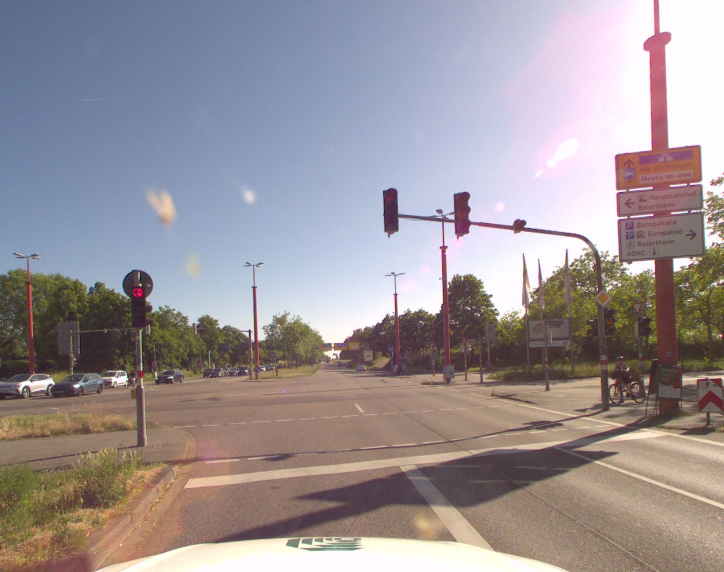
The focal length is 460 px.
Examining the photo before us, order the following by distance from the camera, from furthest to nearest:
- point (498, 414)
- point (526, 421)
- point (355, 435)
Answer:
point (498, 414)
point (526, 421)
point (355, 435)

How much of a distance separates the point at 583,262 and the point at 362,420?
3647cm

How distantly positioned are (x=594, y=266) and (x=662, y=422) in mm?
33671

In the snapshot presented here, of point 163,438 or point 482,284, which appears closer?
point 163,438

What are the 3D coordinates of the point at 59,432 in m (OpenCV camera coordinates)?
(-7.51, 3.53, 10.33)

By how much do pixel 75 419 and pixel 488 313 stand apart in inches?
2628

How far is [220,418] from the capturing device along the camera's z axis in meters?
13.0

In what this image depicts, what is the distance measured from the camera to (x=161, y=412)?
14600 millimetres

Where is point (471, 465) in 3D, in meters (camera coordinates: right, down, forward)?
(1.59, 2.59, 6.57)

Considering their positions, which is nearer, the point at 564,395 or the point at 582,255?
the point at 564,395

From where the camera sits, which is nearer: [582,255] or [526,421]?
[526,421]

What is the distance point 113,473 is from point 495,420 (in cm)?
1007

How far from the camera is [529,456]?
24.0 feet

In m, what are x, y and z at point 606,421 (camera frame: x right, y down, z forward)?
(6.11, 3.41, 11.79)

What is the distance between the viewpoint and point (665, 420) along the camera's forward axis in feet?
38.6

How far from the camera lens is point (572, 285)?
4143cm

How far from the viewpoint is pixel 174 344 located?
2984 inches

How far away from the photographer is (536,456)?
287 inches

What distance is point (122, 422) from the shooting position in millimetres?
11076

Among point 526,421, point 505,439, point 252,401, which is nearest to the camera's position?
point 505,439

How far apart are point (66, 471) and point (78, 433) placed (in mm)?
6001

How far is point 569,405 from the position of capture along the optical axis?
16113 mm

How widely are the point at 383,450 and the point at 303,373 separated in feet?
173
